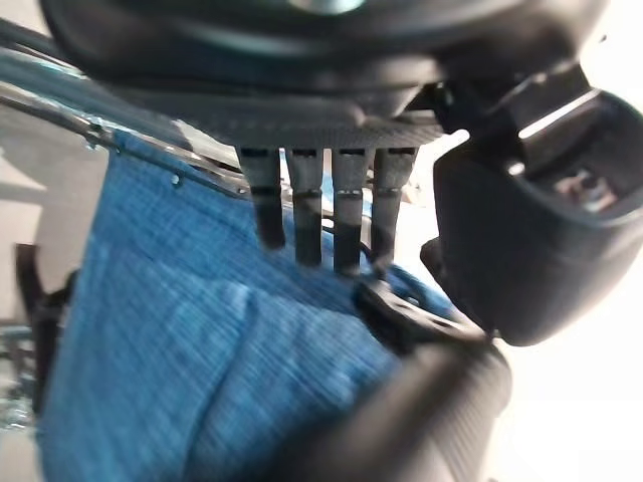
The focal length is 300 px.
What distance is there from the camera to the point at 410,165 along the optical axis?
11.9 cm

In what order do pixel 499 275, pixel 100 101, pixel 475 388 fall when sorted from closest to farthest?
1. pixel 499 275
2. pixel 475 388
3. pixel 100 101

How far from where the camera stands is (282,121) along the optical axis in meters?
0.063

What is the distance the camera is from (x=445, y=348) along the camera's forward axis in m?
0.105

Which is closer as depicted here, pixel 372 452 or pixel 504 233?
pixel 504 233

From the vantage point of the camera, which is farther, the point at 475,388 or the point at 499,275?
the point at 475,388

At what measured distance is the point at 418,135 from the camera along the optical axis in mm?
79

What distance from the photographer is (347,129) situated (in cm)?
7.1

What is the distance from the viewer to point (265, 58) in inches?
1.71

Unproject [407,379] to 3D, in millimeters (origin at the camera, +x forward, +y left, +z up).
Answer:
(97, -23, -41)

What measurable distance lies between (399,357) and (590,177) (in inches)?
3.56

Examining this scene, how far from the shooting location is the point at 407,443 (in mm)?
83

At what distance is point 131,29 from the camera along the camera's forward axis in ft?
0.139

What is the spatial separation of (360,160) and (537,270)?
74 millimetres

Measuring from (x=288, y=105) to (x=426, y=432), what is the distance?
0.296 feet

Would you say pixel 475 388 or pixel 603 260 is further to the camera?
pixel 475 388

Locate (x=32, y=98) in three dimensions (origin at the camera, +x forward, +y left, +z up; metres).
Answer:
(0.204, 0.211, 0.105)

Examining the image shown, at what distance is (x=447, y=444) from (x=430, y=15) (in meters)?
0.101

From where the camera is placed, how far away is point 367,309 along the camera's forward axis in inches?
5.90

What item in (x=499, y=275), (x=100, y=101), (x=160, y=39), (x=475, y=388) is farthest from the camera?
(x=100, y=101)

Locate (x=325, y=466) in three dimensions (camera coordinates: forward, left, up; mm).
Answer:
(82, 3, -59)

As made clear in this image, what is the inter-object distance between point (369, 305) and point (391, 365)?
2.65 inches

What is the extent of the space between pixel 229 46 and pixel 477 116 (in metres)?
0.044
